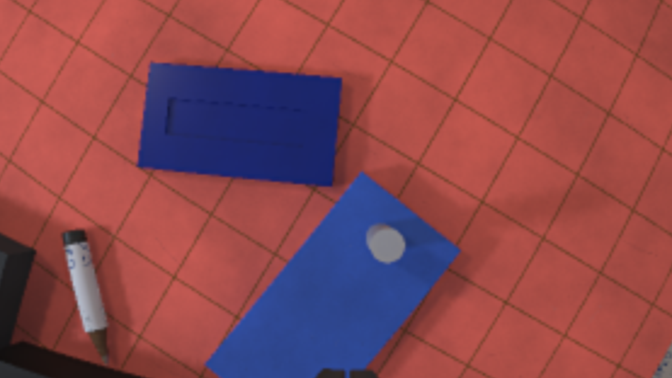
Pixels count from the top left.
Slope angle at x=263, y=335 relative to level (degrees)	0
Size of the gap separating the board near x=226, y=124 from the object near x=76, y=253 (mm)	58
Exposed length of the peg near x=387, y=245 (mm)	70
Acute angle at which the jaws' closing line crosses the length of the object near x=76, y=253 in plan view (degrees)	75
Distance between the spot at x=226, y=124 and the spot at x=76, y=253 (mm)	132
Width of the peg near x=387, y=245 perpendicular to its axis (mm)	17
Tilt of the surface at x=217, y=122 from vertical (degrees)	90
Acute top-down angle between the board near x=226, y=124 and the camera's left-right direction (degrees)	5
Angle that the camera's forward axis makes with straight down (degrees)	1
